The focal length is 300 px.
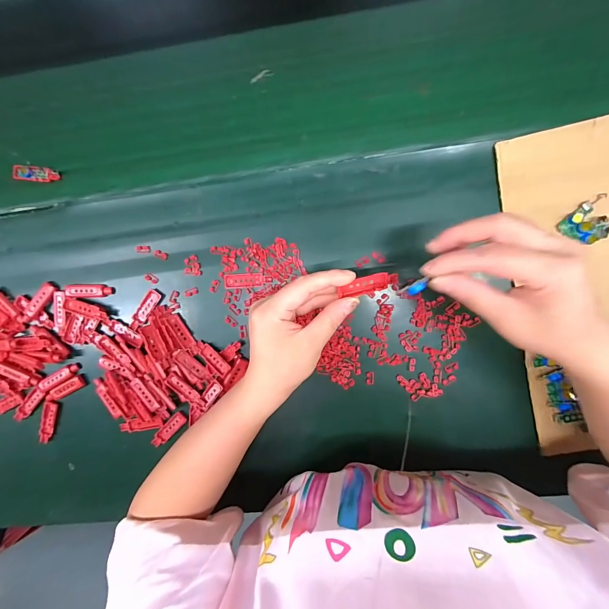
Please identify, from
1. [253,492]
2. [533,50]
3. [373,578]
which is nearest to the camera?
[373,578]

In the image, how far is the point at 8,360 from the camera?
0.370 meters

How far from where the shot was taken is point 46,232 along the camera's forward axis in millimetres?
354

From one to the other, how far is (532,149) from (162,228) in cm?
41.0

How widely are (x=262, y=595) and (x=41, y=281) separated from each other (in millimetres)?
407

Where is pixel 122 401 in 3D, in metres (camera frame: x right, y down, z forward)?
(-0.220, 0.117, 0.366)

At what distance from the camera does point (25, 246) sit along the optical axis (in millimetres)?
367

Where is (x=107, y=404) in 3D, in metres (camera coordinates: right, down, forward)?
(-0.239, 0.121, 0.366)

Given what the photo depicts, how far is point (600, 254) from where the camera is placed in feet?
1.021

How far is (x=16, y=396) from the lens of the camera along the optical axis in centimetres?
38.0

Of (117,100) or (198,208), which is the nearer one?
(198,208)

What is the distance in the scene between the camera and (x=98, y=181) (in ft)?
1.250

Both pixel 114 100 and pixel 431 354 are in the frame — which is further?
pixel 114 100

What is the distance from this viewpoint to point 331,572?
7.67 inches

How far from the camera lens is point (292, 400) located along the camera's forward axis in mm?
392

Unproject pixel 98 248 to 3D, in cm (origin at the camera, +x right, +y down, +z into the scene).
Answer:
(-24.1, -6.6, 35.3)

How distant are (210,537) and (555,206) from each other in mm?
467

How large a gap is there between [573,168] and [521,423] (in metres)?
0.282

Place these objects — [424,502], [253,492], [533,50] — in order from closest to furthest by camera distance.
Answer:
1. [424,502]
2. [253,492]
3. [533,50]

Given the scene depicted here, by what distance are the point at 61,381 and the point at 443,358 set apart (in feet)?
1.508

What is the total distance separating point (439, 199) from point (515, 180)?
7.9 cm

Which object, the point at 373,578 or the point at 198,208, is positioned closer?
the point at 373,578

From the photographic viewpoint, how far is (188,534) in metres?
0.265
